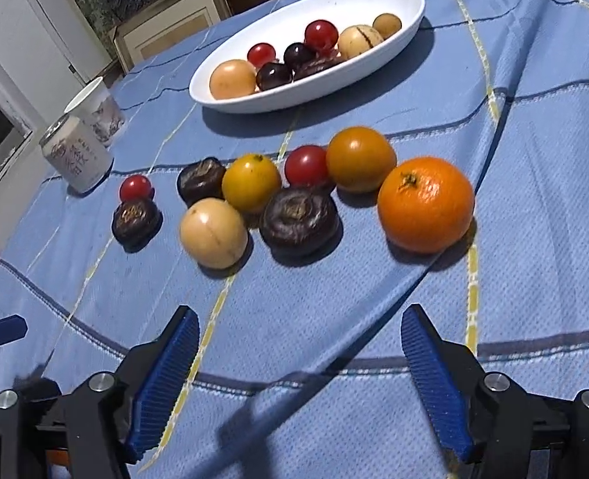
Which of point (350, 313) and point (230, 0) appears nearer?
point (350, 313)

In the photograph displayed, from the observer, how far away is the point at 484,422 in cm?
6.5

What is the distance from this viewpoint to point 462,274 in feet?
0.493

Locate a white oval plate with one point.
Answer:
[391,34]

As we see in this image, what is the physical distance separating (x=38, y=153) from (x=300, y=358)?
5.121ft

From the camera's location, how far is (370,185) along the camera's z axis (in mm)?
188

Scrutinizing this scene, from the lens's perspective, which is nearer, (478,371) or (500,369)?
(478,371)

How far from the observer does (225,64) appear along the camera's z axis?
0.294 metres

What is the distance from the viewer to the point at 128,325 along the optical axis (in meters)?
0.223

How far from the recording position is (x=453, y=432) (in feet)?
0.226

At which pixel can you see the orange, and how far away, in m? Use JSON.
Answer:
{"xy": [426, 204], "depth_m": 0.139}

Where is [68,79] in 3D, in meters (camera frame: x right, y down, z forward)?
(-1.034, -0.708, 1.268)

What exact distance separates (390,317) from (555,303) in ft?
0.246

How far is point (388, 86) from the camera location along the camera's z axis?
25.8 cm

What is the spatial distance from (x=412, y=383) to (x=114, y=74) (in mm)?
1859

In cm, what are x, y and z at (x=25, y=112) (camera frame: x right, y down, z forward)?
(-115.7, -52.1, 113.9)

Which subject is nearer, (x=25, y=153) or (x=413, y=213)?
(x=413, y=213)

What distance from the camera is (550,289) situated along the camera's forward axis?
123 mm

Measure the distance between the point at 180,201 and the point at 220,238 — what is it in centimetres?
10.4
